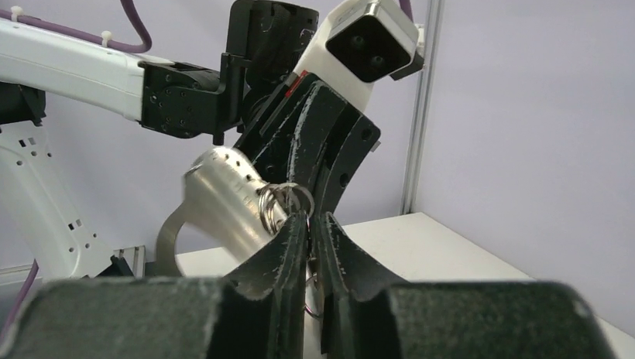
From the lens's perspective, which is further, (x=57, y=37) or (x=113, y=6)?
(x=113, y=6)

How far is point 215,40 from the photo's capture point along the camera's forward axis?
652 millimetres

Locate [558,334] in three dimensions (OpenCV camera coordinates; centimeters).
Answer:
(2.2, 1.4, 3.1)

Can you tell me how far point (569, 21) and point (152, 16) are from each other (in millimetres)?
733

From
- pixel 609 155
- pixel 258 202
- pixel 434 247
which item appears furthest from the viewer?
pixel 434 247

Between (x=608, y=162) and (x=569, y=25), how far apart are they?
0.24 m

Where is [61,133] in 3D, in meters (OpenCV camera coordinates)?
(-0.480, -0.086, 0.616)

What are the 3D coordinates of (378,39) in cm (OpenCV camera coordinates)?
(3.5, -8.2, 19.5)

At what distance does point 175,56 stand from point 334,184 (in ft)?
1.87

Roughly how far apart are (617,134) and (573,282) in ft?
0.92

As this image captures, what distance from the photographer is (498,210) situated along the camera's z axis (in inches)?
29.59

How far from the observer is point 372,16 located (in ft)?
0.60

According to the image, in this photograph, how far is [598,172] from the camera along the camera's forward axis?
565 millimetres

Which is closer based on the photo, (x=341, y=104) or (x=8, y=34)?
(x=341, y=104)

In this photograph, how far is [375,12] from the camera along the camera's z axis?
7.17 inches

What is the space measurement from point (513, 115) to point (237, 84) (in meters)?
0.63

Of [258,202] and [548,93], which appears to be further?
[548,93]

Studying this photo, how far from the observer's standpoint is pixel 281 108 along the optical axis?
0.671ft

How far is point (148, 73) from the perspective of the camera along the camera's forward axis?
0.28 meters

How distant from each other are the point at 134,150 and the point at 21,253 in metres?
0.30

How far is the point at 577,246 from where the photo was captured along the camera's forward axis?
0.61 metres

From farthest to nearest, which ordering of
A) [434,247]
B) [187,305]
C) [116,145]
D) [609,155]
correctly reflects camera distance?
[434,247], [116,145], [609,155], [187,305]

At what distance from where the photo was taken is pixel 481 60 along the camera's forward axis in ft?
2.42
